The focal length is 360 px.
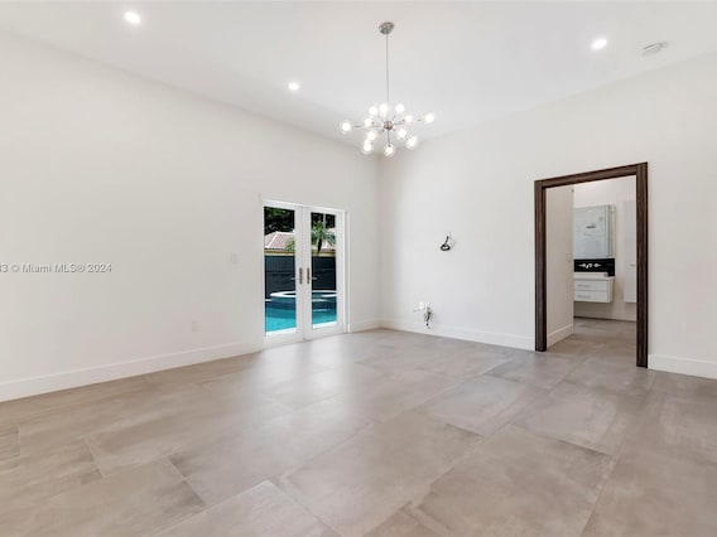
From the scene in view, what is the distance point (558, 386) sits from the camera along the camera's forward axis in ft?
11.8

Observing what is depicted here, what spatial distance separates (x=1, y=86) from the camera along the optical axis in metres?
3.26

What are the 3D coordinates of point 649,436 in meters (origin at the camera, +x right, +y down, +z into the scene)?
(2.06, 1.19, 2.55)

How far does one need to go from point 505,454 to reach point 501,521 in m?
0.65

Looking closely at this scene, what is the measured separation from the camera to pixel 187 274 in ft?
14.5

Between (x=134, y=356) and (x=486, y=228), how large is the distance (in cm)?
502

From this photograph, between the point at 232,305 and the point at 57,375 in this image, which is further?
the point at 232,305

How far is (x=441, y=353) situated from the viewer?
490 cm

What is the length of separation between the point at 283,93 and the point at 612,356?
540 cm

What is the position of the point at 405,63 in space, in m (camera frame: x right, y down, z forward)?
(0.50, -2.19, 3.81)

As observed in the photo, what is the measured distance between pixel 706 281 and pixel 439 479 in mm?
3808

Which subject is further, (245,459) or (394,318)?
(394,318)

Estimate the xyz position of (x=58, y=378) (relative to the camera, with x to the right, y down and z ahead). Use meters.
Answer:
(-3.01, 1.11, 3.52)

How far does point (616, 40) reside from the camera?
137 inches

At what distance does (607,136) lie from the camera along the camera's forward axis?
4386 millimetres

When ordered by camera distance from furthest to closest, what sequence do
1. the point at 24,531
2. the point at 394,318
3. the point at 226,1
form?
the point at 394,318
the point at 226,1
the point at 24,531

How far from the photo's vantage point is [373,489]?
6.41ft

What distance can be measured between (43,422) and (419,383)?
129 inches

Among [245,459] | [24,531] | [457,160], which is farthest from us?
[457,160]

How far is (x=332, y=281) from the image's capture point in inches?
257

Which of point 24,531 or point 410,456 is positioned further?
point 410,456

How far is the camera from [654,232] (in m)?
4.08

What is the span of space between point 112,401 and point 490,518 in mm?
3266
